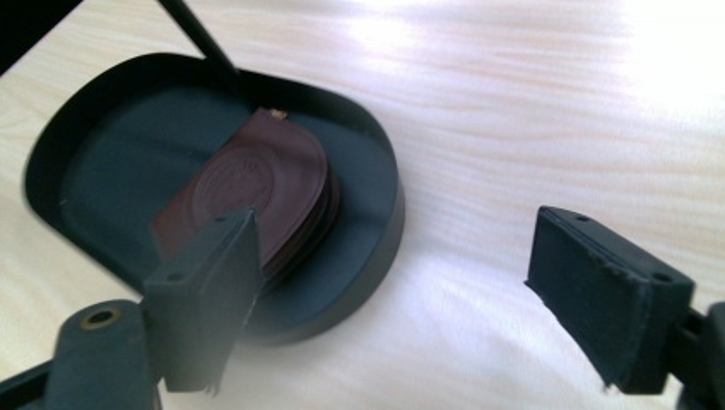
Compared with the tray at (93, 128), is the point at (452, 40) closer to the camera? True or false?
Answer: True.
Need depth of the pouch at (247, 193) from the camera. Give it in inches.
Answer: The camera is 7.9 inches from the pouch at (247, 193).
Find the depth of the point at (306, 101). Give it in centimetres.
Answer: 24.7 centimetres.
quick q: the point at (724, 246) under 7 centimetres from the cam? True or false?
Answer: False.
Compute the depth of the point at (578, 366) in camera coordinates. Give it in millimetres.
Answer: Its depth is about 156 millimetres.
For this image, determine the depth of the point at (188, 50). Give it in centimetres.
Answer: 33.9 centimetres from the camera.
